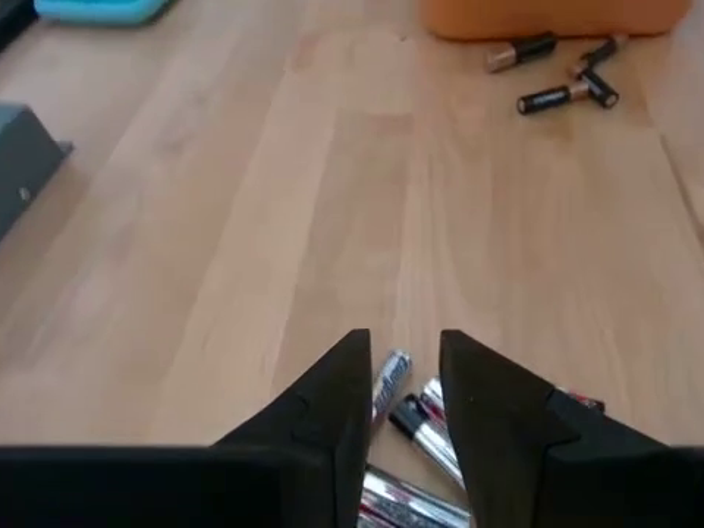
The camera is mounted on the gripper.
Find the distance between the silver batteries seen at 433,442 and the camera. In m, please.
0.165 meters
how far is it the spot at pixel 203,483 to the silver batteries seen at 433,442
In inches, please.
5.7 inches
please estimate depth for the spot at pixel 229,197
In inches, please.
10.5 inches
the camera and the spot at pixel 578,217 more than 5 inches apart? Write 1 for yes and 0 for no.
1
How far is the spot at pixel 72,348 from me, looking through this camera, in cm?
21.8 centimeters
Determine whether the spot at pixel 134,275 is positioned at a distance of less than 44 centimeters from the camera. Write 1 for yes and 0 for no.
1
